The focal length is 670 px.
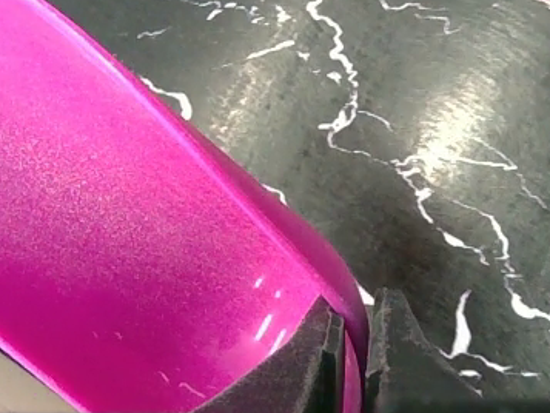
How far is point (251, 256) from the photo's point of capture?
0.140 m

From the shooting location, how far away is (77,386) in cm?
14.0

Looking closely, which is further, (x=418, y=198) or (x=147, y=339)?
(x=418, y=198)

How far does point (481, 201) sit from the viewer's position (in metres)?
0.218

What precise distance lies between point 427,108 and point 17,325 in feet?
0.473

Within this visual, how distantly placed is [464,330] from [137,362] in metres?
0.120

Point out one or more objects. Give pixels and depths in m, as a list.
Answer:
- purple scoop (65,190): 0.138 m

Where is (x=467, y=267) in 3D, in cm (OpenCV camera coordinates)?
(6.6, 2.1, 22.0)

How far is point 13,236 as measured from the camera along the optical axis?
5.48 inches

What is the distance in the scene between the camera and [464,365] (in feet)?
0.726

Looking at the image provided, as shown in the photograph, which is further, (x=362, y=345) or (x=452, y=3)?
(x=452, y=3)

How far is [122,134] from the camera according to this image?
0.432 feet

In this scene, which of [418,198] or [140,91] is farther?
[418,198]

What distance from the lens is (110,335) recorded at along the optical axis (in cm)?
14.5

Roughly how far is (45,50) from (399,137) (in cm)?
13.2

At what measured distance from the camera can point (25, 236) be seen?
0.140m

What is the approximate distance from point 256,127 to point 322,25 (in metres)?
0.043

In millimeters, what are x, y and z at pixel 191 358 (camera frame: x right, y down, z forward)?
(-17, 33, 148)
